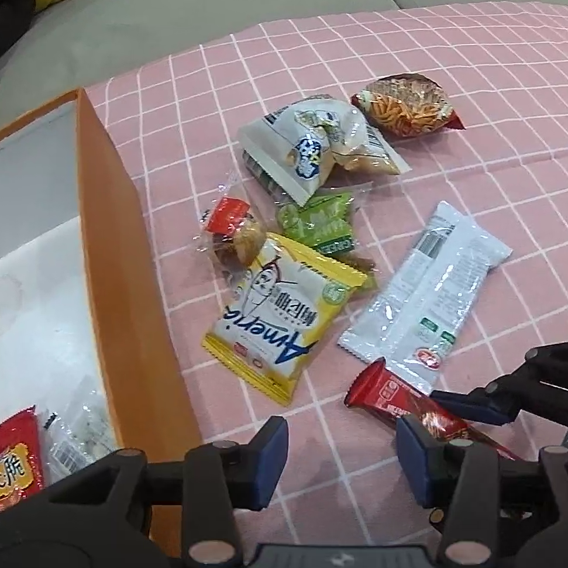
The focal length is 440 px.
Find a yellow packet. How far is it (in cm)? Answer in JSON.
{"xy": [286, 316], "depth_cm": 25.2}
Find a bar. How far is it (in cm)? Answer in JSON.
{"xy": [394, 401], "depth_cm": 23.8}
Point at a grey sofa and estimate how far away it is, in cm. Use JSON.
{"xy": [223, 2], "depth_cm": 46.4}
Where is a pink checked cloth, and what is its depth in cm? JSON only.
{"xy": [544, 106], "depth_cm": 37.5}
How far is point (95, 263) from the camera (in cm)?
16.9
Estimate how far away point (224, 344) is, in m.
0.264
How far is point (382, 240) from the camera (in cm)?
30.5
